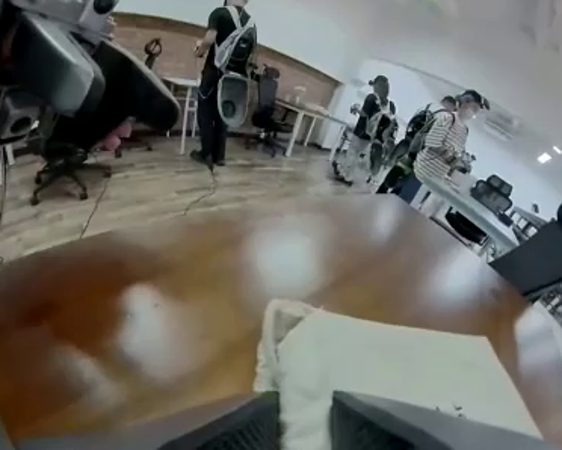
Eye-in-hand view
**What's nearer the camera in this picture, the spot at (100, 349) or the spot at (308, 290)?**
The spot at (100, 349)

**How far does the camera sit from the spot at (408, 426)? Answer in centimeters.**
Approximately 5.0 centimeters

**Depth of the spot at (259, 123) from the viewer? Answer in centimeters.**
Approximately 328.3 centimeters

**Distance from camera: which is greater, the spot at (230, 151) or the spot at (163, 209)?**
The spot at (230, 151)

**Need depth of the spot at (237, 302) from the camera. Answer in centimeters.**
Approximately 17.3 centimeters

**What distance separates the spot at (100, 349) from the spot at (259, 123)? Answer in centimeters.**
Approximately 353.2 centimeters

